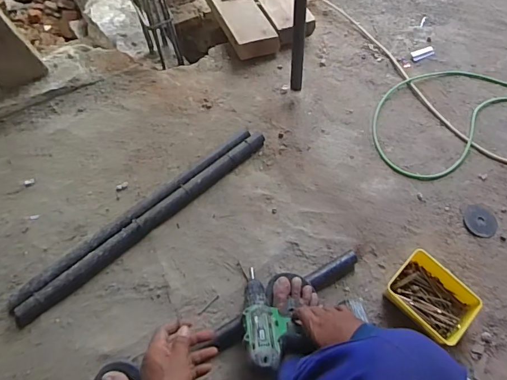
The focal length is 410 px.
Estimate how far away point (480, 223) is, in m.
0.936
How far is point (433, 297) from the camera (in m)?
0.782
